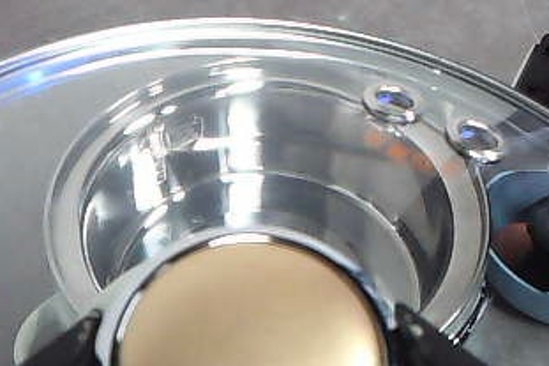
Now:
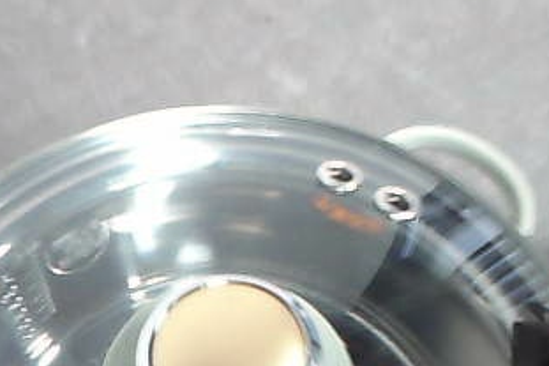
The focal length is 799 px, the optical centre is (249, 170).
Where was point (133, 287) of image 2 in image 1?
[216, 165]
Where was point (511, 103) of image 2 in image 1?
hidden
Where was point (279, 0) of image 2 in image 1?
[325, 25]
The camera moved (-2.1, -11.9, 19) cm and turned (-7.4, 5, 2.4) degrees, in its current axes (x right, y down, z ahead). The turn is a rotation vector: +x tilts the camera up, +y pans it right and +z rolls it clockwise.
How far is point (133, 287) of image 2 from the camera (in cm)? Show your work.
Same point in image 1: (216, 165)
Lens distortion: small
Corrected for the turn = (216, 165) rotated by (7.4, -5, -2.4) degrees = (143, 64)
Disparity in y = 64 - 287 = -223 px
Pixels from centre = 64 - 170 = -106 px
Depth = (focal length * move down - pixels from centre * move ahead) / disparity = (799 * (-11.9) - (-106) * 19) / (-223) = (-9508.1 - (-2014)) / (-223) = -7494.1 / (-223) = 33.6 cm
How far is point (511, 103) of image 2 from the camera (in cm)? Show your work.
Same point in image 1: hidden, so can't triangulate
Estimated depth ~ 49.3 cm
